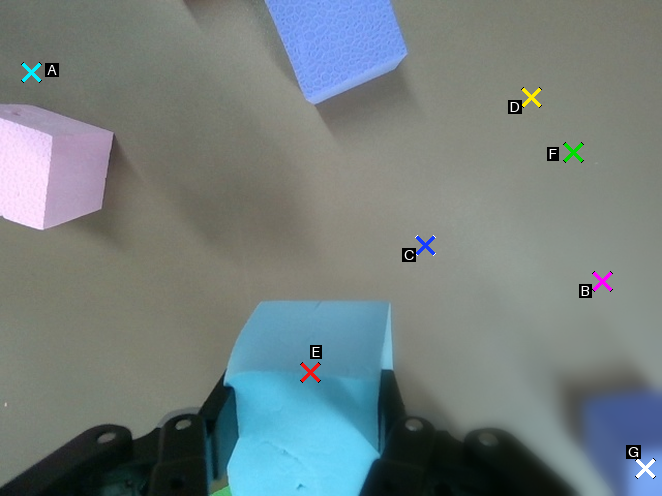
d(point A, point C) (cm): 30.6
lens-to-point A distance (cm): 27.7
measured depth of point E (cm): 13.2
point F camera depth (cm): 28.1
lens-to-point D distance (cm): 27.1
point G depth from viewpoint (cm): 29.1
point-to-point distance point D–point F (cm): 5.0
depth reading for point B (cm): 31.0
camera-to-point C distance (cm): 30.6
